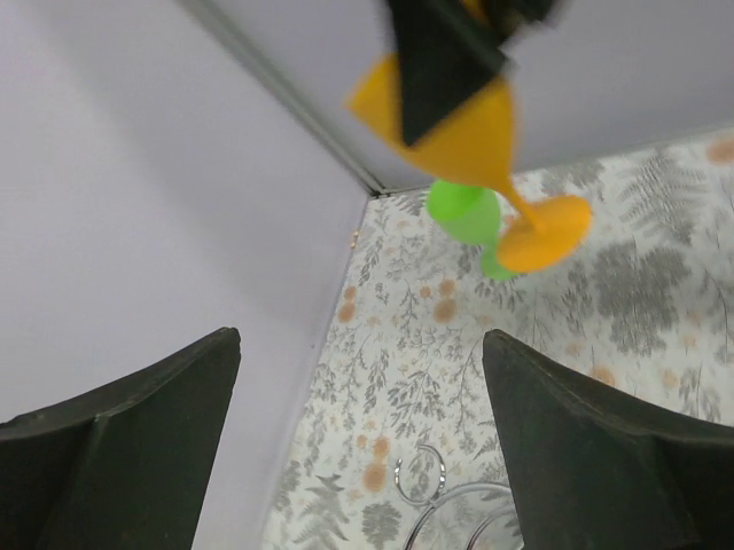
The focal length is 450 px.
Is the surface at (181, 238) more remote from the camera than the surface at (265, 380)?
no

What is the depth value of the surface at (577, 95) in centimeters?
The depth is 62.5 cm.

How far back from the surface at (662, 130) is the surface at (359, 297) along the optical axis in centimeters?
The surface at (359, 297) is farther by 20.6 cm.

